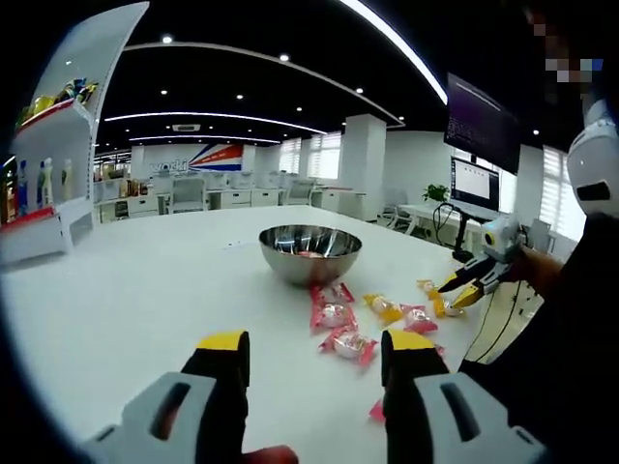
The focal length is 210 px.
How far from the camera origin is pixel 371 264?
0.52 meters

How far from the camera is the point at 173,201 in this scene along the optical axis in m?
1.86

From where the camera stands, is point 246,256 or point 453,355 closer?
point 453,355

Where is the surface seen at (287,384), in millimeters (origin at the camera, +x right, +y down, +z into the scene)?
(-31, 161, 177)

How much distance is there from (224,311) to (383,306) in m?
0.26

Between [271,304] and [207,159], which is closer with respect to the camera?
[271,304]

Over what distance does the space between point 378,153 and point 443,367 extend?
189.43 inches

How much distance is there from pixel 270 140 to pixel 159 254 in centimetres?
679.6

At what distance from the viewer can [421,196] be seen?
14.472 ft

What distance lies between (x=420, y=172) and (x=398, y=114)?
1496 millimetres

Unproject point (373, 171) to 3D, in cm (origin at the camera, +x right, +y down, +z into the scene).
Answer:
(128.0, -142.6, 427.3)

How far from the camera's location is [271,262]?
0.34m

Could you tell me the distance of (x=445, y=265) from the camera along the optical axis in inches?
21.20

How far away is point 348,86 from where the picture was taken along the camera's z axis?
283.9 cm

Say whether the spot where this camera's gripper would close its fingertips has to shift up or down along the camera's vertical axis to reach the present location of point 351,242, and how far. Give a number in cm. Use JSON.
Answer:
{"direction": "up", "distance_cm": 3.7}

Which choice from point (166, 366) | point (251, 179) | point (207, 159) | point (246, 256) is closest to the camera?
point (166, 366)

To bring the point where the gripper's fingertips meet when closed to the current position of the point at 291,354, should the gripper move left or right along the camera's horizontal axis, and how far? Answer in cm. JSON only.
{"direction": "left", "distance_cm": 2.8}

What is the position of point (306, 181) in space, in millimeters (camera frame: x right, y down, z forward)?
(-149, -795, 2914)

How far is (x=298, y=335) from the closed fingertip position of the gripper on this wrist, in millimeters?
159

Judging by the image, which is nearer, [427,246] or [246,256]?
[246,256]

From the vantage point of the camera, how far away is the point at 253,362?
199 millimetres

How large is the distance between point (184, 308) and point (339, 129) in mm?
5967

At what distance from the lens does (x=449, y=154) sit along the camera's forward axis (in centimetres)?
375.7

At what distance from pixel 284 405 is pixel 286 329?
124 millimetres

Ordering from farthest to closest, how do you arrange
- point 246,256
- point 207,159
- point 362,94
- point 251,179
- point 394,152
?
1. point 207,159
2. point 394,152
3. point 362,94
4. point 251,179
5. point 246,256

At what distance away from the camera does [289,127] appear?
18.311 ft

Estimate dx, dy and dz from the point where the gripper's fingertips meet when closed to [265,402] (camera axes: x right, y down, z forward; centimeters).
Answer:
(-4.8, 11.7, 2.5)
